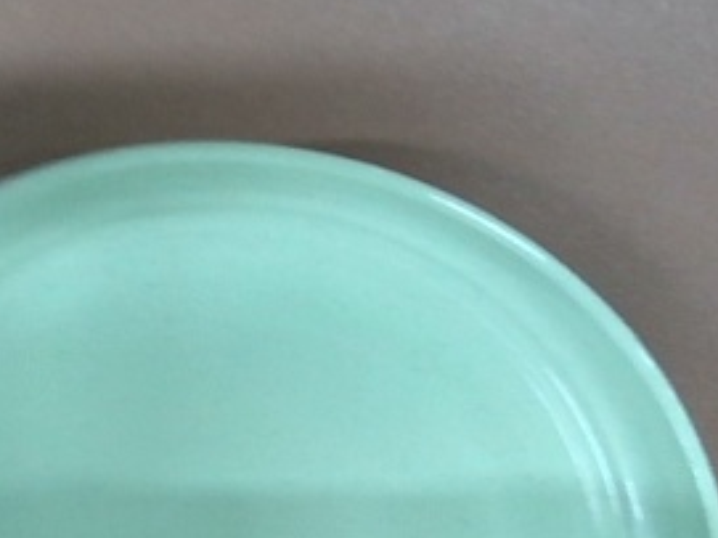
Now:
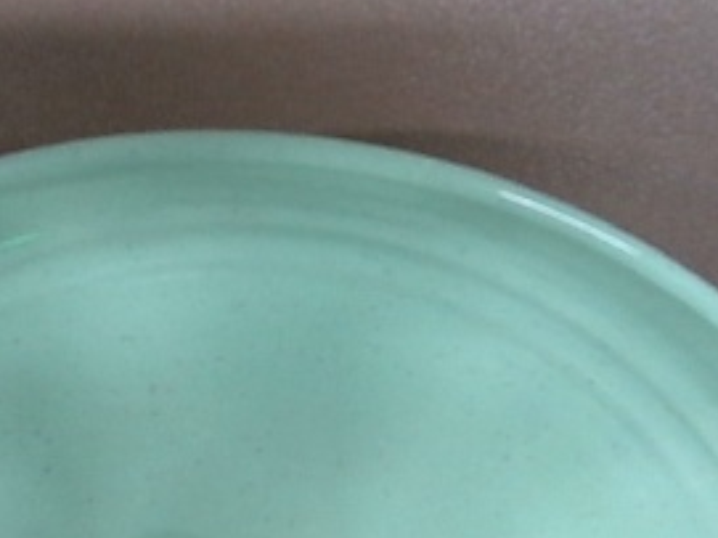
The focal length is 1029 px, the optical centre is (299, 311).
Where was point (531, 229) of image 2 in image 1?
[414, 206]
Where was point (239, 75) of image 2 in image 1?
[228, 103]
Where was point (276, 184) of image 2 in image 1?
[248, 177]
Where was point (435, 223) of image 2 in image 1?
[357, 204]
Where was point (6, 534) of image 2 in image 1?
[67, 429]
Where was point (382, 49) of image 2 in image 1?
[327, 83]
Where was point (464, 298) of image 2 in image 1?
[385, 256]
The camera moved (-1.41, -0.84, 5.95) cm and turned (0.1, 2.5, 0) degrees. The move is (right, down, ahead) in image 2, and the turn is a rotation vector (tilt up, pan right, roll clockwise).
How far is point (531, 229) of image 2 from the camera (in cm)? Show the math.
Same point in image 1: (414, 206)
Lens distortion: small
Corrected for the turn = (414, 206) rotated by (-0.1, -2.5, 0) degrees = (369, 208)
Disparity in x = 369 − 531 = -162 px
Pixels from centre = 369 − 299 = 70 px
Depth = (focal length × move right − pixels from centre × move ahead) ÷ disparity = (1029 × (-1.41) − 70 × 5.95) ÷ (-162) = (-1450.89 − 416.5) ÷ (-162) = -1867.39 ÷ (-162) = 11.5 cm
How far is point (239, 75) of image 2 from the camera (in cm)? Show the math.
Same point in image 1: (228, 103)
Lens distortion: small
Corrected for the turn = (228, 103) rotated by (-0.1, -2.5, 0) degrees = (183, 104)
Disparity in x = 183 − 239 = -56 px
Pixels from centre = 183 − 299 = -116 px
Depth = (focal length × move right − pixels from centre × move ahead) ÷ disparity = (1029 × (-1.41) − (-116) × 5.95) ÷ (-56) = (-1450.89 − (-690.2)) ÷ (-56) = -760.69 ÷ (-56) = 13.6 cm
